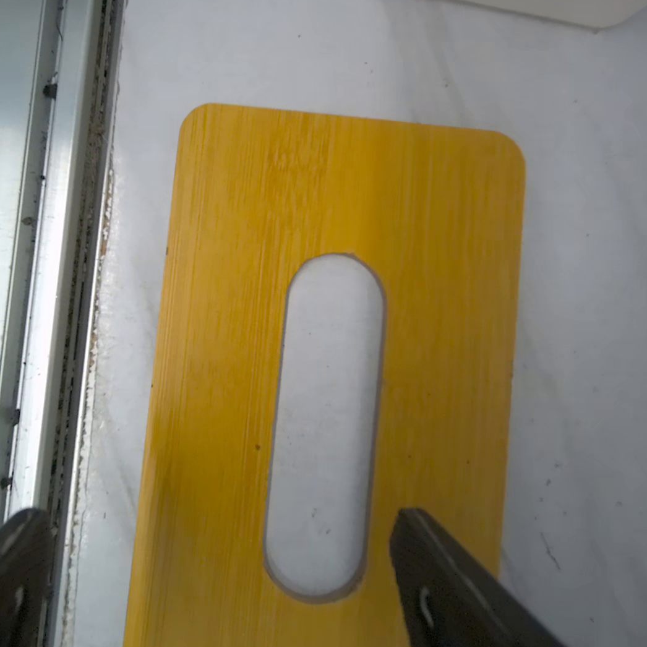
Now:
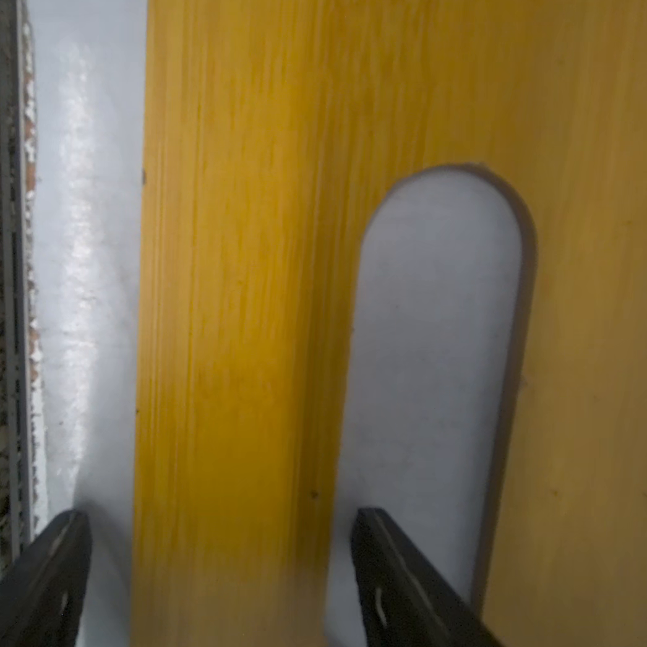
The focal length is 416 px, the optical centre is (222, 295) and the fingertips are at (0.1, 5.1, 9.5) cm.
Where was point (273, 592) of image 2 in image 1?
[230, 517]
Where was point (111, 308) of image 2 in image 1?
[141, 324]
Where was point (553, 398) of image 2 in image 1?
[405, 394]
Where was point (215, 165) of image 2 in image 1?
[206, 246]
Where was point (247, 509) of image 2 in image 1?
[215, 454]
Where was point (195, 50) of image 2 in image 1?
[198, 188]
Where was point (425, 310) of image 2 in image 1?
[326, 336]
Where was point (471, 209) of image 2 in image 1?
[351, 278]
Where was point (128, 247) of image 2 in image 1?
[155, 290]
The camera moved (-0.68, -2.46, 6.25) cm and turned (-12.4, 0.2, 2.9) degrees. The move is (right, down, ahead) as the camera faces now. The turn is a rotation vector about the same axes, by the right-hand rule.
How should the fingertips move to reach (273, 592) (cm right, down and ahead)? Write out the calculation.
Match in image 1: (230, 517)
Lens distortion: small
Corrected for the turn = (230, 517) rotated by (12.4, -0.2, -2.9) degrees = (236, 411)
Shift in y = 411 − 592 = -181 px
Pixels from centre = 411 − 295 = 116 px
Depth = (focal length × move down − pixels from centre × move ahead) / shift = (416 × (-2.46) − 116 × 6.25) / (-181) = (-1023.36 − 725) / (-181) = -1748.36 / (-181) = 9.7 cm
Right of the camera ≈ 1.2 cm
Down from the camera ≈ 6.5 cm
From the fingertips = (right, down, depth) − fingertips = (1.2, 6.5, 9.7) − (0.1, 5.1, 9.5) = (1.1, 1.4, 0.2) cm
Between the fingers? maybe
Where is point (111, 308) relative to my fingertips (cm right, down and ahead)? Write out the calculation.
Match in image 1: (141, 324)
Lens distortion: small
Corrected for the turn = (141, 324) rotated by (12.4, -0.2, -2.9) degrees = (138, 238)
Shift in y = 238 − 308 = -70 px
Pixels from centre = 238 − 295 = -57 px
Depth = (focal length × move down − pixels from centre × move ahead) / shift = (416 × (-2.46) − (-57) × 6.25) / (-70) = (-1023.36 − (-356.25)) / (-70) = -667.11 / (-70) = 9.5 cm
Right of the camera = (x − centre x) × depth / focal length = (111 − 222) × 9.5 / 416 = -2.5 cm
Down from the camera = (y − centre y) × depth / focal length = (308 − 295) × 9.5 / 416 = 0.3 cm
From the fingertips = (right, down, depth) − fingertips = (-2.5, 0.3, 9.5) − (0.1, 5.1, 9.5) = (-2.6, -4.8, 0.0) cm
Between the fingers? no
